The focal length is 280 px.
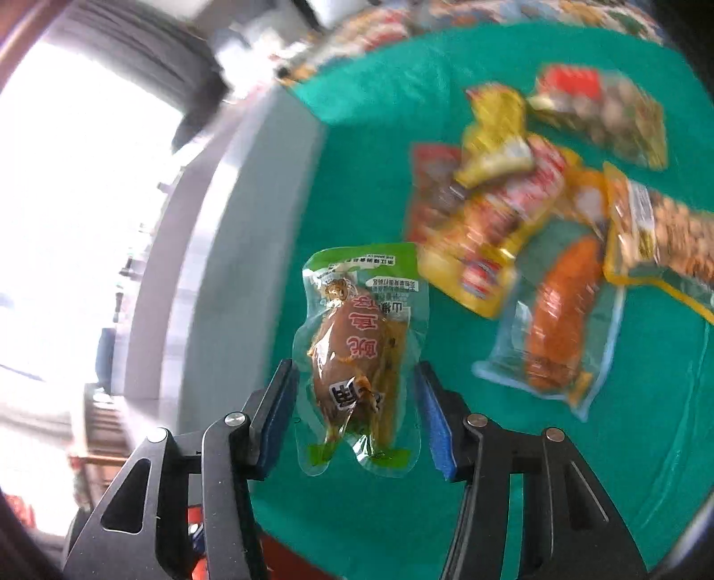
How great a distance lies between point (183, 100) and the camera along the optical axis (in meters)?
1.103

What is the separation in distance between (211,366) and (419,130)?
31.1 cm

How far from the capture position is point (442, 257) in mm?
175

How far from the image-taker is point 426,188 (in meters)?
0.200

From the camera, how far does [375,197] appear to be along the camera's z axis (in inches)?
9.77

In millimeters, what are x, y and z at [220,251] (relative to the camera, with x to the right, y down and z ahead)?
(-125, -43, 233)

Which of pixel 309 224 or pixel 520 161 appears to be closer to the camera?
pixel 520 161

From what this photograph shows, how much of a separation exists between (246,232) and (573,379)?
11.46 inches

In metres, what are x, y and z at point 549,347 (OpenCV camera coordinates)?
(0.104, 0.027, 0.118)

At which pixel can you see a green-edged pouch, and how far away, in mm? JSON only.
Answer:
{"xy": [362, 353], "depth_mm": 106}

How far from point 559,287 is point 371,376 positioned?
0.361 feet

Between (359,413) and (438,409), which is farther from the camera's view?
(359,413)

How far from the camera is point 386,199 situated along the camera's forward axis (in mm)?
239

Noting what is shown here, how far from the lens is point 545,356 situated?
12.0 cm

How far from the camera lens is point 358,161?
0.275m

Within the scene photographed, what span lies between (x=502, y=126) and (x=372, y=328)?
19.2 cm

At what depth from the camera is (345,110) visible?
0.322 metres

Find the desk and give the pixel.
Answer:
(625, 469)

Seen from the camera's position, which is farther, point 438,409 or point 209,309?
point 209,309
